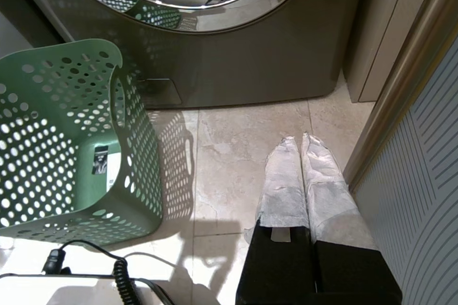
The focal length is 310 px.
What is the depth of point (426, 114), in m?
0.341
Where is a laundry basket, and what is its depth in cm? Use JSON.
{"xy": [42, 129], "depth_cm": 71.5}
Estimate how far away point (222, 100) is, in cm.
88.2
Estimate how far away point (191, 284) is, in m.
0.697
